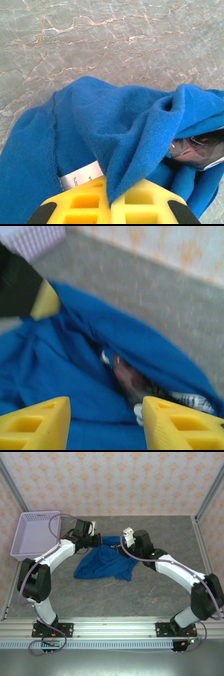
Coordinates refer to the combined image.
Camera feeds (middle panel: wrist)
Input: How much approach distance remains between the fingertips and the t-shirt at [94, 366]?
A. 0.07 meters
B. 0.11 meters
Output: B. 0.11 meters
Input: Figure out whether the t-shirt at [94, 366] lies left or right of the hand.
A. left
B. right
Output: A. left
